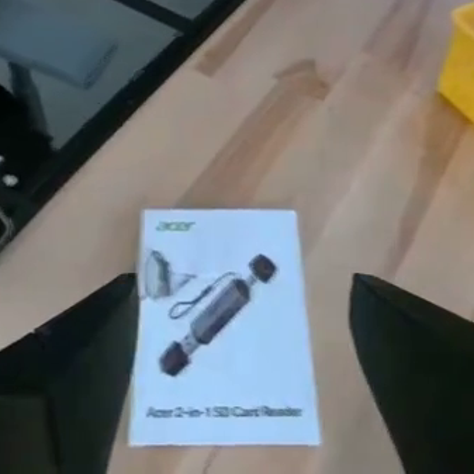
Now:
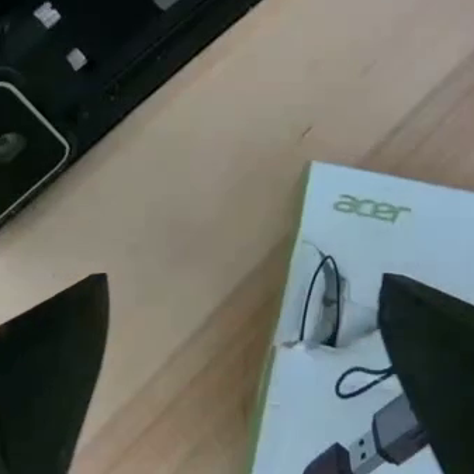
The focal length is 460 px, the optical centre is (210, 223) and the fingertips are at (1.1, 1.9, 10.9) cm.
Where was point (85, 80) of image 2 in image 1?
[16, 193]
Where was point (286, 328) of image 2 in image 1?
[141, 291]
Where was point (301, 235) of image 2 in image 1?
[143, 246]
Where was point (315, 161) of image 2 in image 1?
[145, 209]
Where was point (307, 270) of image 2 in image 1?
[147, 262]
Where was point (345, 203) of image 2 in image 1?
[161, 226]
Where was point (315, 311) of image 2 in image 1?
[154, 280]
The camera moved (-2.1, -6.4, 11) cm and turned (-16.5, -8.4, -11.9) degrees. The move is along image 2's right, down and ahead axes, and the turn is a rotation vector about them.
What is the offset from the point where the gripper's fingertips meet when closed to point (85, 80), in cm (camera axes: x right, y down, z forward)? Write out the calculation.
In image 1: (16, 193)
Lens distortion: small
With the camera's turn undone = (16, 193) rotated by (16.5, 8.4, 11.9) degrees = (105, 25)
Disparity in y = 25 - 80 = -55 px
Pixels from centre = 25 - 223 = -198 px
Depth = (focal length * move down - pixels from centre * move ahead) / disparity = (460 * (-6.4) - (-198) * 11) / (-55) = (-2944 - (-2178)) / (-55) = -766 / (-55) = 13.9 cm
Right of the camera = (x - centre x) * depth / focal length = (85 - 210) * 13.9 / 460 = -3.8 cm
Down from the camera = (y - centre y) * depth / focal length = (80 - 223) * 13.9 / 460 = -4.3 cm
Offset = (right, down, depth) - fingertips = (-3.8, -4.3, 13.9) - (1.1, 1.9, 10.9) = (-4.9, -6.2, 3.0) cm
If I closed now, would that point be between the fingertips? no
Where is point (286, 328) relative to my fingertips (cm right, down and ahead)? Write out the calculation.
In image 1: (141, 291)
Lens distortion: small
With the camera's turn undone = (141, 291) rotated by (16.5, 8.4, 11.9) degrees = (210, 150)
Disparity in y = 150 - 328 = -178 px
Pixels from centre = 150 - 223 = -73 px
Depth = (focal length * move down - pixels from centre * move ahead) / disparity = (460 * (-6.4) - (-73) * 11) / (-178) = (-2944 - (-803)) / (-178) = -2141 / (-178) = 12.0 cm
Right of the camera = (x - centre x) * depth / focal length = (286 - 210) * 12.0 / 460 = 2.0 cm
Down from the camera = (y - centre y) * depth / focal length = (328 - 223) * 12.0 / 460 = 2.7 cm
Offset = (right, down, depth) - fingertips = (2.0, 2.7, 12.0) - (1.1, 1.9, 10.9) = (0.9, 0.8, 1.1) cm
If I closed now, would that point be between the fingertips? maybe
